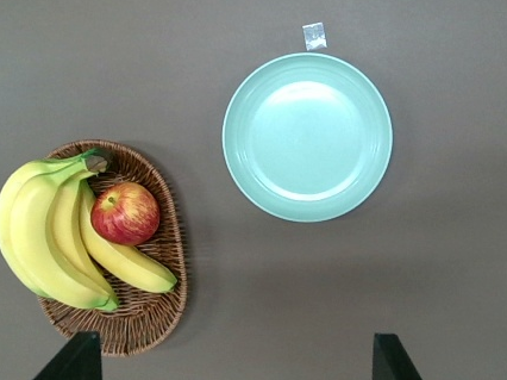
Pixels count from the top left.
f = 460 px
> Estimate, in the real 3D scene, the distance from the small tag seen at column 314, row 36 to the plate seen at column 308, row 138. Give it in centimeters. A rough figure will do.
The distance from the small tag seen at column 314, row 36 to the plate seen at column 308, row 138 is 12 cm.
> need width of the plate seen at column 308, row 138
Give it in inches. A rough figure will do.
The width across the plate seen at column 308, row 138 works out to 8 in.
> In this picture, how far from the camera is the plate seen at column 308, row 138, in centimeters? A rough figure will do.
The plate seen at column 308, row 138 sits 55 cm from the camera.
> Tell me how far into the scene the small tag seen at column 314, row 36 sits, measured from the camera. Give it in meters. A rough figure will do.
The distance between the lens and the small tag seen at column 314, row 36 is 0.54 m.
